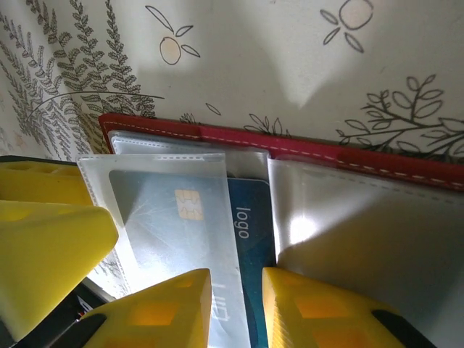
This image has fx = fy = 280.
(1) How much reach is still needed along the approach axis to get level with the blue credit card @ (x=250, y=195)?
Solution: approximately 0.2 inches
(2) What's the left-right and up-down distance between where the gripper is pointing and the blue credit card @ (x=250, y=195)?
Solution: 0.2 inches to the right, then 1.2 inches up
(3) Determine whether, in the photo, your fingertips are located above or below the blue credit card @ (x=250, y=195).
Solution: below
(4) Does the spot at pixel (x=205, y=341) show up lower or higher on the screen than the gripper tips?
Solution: lower
